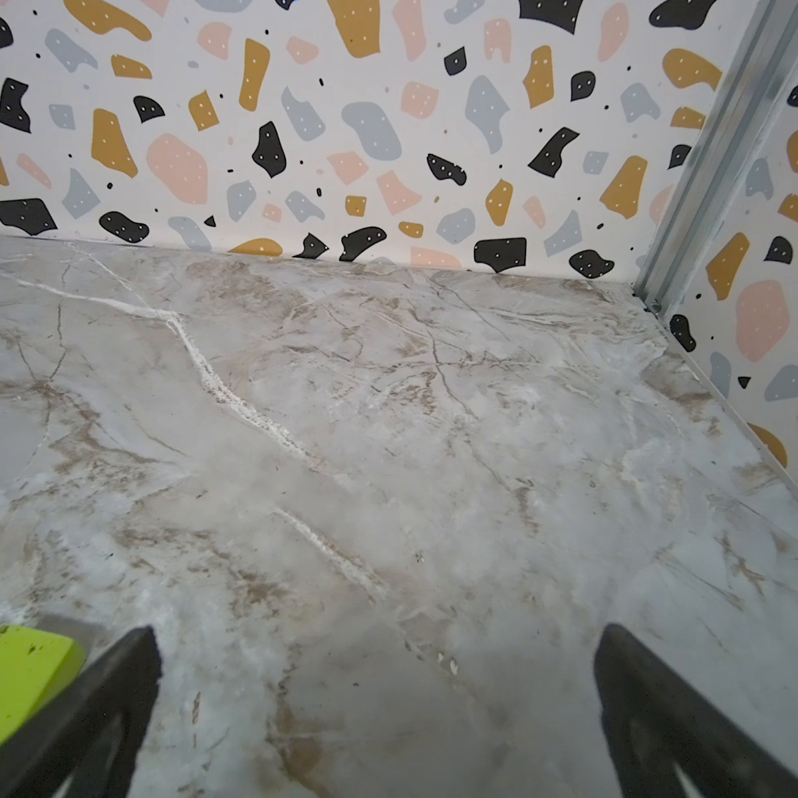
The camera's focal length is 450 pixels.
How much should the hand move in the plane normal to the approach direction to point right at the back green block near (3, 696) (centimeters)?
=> left by 12.9, down by 6.6
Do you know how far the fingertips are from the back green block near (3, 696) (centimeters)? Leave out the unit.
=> 14.8
